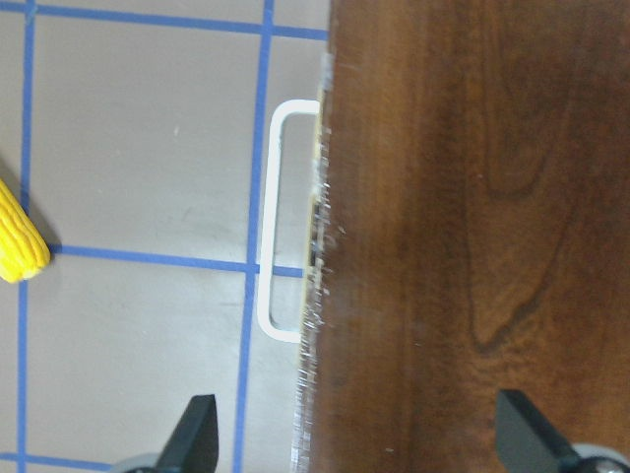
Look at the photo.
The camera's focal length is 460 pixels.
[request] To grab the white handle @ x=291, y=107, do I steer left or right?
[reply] Left.
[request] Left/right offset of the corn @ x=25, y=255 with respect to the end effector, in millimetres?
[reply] 298 mm to the left.
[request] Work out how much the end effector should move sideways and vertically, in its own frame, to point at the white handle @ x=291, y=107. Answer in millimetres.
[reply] 41 mm to the left / 154 mm up.
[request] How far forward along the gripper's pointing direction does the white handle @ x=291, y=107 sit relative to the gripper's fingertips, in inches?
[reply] 12.6 in.
